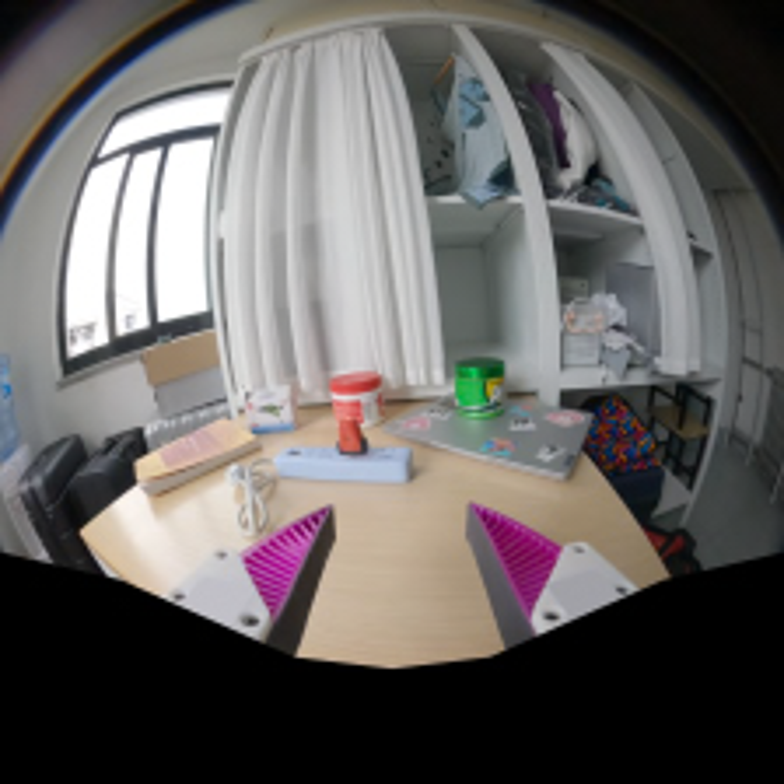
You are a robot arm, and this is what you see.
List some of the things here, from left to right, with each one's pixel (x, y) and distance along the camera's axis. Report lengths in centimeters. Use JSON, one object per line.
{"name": "cardboard box", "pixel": [190, 355], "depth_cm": 85.1}
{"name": "yellow book", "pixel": [218, 442], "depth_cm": 48.4}
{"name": "white cable", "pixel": [250, 477], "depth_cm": 33.9}
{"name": "small white box", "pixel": [267, 411], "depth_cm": 57.1}
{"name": "blue power strip", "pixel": [295, 463], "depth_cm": 39.2}
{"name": "white curtain", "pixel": [327, 229], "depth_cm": 60.0}
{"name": "red plug", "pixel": [351, 442], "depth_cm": 37.2}
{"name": "red and white jar", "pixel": [358, 397], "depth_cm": 54.2}
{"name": "green canister", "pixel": [477, 383], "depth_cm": 48.7}
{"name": "gray laptop", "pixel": [540, 439], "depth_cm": 39.6}
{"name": "small white box", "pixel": [575, 348], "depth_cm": 62.2}
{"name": "colorful bag", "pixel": [617, 439], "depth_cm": 68.5}

